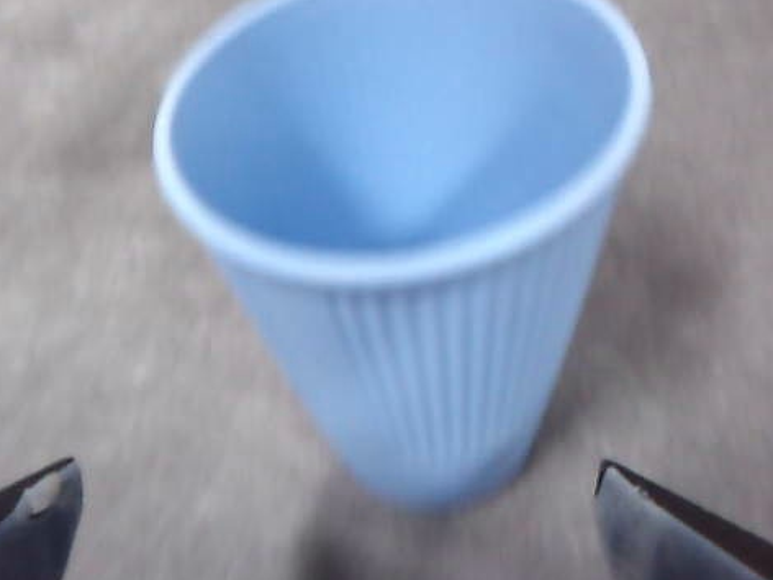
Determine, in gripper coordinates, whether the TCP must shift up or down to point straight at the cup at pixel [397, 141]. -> Up
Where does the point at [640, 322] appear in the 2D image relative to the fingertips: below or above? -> Above
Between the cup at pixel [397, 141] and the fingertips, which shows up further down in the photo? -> The fingertips
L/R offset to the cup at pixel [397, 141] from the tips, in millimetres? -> 13 millimetres to the right
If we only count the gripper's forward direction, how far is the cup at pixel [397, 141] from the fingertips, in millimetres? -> Roughly 62 millimetres
